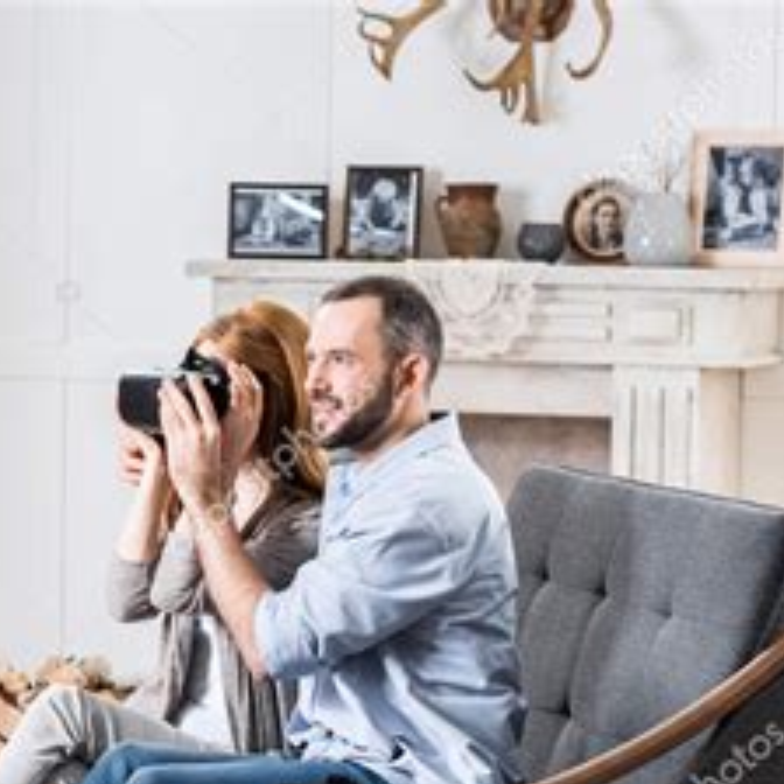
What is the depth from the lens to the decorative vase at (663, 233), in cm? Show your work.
Edges: (658, 190), (658, 266)
Actual size across the view ≈ 15.5 cm
Size in pixels = 266 - 190 = 76 px
Focal length ≈ 3180 px
Depth = focal length × actual size / size in pixels = 3180 × 15.5 / 76 = 648.6 cm
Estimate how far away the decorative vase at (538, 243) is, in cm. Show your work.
Edges: (516, 243), (566, 243)
Actual size across the view ≈ 10.4 cm
Size in pixels = 566 - 516 = 50 px
Depth = focal length × actual size / size in pixels = 3180 × 10.4 / 50 = 661.4 cm
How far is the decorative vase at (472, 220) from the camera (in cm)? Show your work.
Edges: (468, 182), (468, 258)
Actual size across the view ≈ 15.9 cm
Size in pixels = 258 - 182 = 76 px
Depth = focal length × actual size / size in pixels = 3180 × 15.9 / 76 = 665.3 cm
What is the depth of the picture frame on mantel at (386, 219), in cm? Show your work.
Edges: (381, 165), (381, 261)
Actual size across the view ≈ 20.2 cm
Size in pixels = 261 - 165 = 96 px
Depth = focal length × actual size / size in pixels = 3180 × 20.2 / 96 = 669.1 cm
